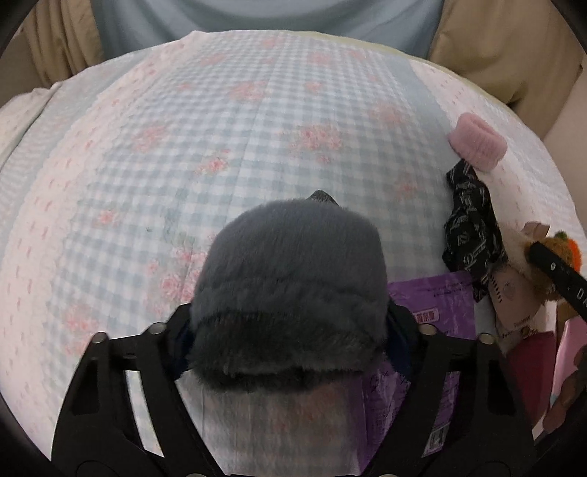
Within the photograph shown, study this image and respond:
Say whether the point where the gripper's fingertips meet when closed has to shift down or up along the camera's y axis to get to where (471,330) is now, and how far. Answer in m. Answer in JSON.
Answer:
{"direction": "down", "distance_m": 0.038}

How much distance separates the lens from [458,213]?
5.80 inches

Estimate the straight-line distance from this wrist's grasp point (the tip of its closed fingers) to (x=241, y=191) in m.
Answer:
0.073

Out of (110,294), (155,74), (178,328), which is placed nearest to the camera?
(178,328)

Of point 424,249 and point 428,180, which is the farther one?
point 428,180

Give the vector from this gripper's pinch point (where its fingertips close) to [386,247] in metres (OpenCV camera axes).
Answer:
(0.066, -0.022, 0.017)

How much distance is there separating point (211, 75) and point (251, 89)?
80mm

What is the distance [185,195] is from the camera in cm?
14.7

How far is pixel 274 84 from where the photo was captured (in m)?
0.219

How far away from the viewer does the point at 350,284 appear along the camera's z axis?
0.074m

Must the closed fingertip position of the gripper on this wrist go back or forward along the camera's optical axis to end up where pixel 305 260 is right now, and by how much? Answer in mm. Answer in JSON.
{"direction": "back", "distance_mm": 57}

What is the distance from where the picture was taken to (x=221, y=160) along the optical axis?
16.4 centimetres

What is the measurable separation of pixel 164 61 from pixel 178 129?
278mm

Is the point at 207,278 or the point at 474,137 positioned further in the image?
the point at 474,137

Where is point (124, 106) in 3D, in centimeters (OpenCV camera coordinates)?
(-22.0, -15.9, 20.1)

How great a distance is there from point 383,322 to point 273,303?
0.043 meters

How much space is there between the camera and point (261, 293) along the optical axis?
0.228 ft

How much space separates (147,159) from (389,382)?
241 mm

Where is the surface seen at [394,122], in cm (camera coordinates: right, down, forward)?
(11.2, -11.7, 21.2)

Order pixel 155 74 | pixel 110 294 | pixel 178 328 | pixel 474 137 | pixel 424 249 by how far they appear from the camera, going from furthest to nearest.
1. pixel 155 74
2. pixel 474 137
3. pixel 424 249
4. pixel 110 294
5. pixel 178 328

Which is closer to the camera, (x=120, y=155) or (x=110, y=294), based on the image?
(x=110, y=294)

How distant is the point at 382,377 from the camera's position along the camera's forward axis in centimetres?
9.8

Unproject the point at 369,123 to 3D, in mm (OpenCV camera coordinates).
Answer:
(78, -106, 203)

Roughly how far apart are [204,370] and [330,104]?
24.2 cm

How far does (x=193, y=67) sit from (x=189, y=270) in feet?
1.011

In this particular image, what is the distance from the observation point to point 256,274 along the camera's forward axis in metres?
0.073

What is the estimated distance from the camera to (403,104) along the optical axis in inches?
9.26
